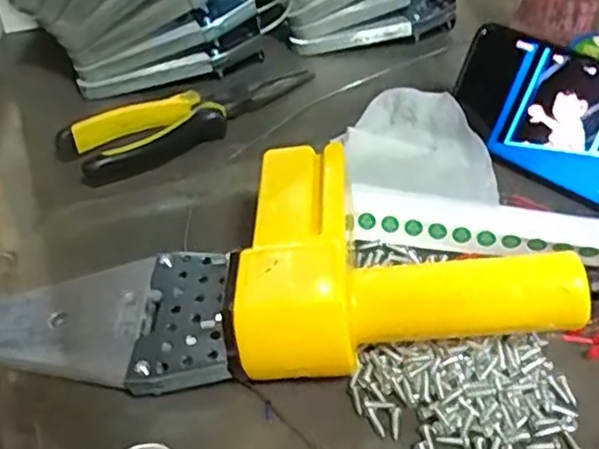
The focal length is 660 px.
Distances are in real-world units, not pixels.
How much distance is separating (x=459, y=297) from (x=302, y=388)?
8.3cm

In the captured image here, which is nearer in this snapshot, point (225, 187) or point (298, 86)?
point (225, 187)

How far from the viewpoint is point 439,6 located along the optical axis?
1.775ft

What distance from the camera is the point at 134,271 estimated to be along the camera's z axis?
32.2 cm

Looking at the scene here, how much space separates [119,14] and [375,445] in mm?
330

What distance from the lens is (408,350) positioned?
0.307 meters

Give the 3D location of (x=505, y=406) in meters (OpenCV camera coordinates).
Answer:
(0.090, 0.079, 0.287)

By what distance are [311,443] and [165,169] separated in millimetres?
207

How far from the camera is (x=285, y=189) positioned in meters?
0.315

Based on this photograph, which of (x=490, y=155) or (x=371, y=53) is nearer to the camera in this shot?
(x=490, y=155)

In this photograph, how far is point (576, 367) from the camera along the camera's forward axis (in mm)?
311

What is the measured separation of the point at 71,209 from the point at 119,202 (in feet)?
0.095

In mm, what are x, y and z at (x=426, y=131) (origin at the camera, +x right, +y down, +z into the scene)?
(85, -62, 441)

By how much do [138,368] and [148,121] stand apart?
20.2 centimetres

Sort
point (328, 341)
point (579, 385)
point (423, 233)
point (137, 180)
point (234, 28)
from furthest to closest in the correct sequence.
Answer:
1. point (234, 28)
2. point (137, 180)
3. point (423, 233)
4. point (579, 385)
5. point (328, 341)

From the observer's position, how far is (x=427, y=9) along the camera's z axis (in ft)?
1.757

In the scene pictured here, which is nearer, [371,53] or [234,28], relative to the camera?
[234,28]

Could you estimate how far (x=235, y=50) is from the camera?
48.0 cm

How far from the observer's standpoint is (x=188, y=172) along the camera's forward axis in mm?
413

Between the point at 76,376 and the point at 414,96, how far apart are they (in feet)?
0.934

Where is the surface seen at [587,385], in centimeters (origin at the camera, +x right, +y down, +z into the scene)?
(13.2, 7.4, 30.3)

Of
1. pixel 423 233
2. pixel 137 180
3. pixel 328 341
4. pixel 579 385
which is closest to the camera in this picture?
pixel 328 341

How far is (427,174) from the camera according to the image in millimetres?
415
